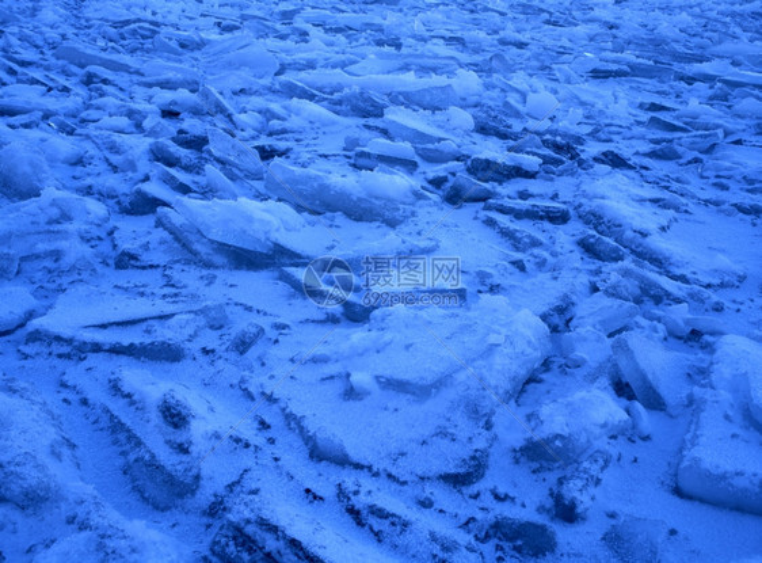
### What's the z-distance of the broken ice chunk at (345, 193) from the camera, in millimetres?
approximately 2823 mm

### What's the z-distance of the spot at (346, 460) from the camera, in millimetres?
approximately 1711 mm

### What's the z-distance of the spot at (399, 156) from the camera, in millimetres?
approximately 3312 mm

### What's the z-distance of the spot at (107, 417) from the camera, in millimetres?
approximately 1784 mm

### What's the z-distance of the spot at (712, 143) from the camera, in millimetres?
approximately 3882 mm

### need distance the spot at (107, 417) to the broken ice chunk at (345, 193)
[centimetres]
approximately 143.0 cm

